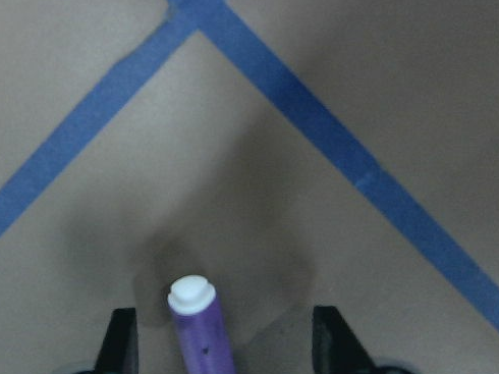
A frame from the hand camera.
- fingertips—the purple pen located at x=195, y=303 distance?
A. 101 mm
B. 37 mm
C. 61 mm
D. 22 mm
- D
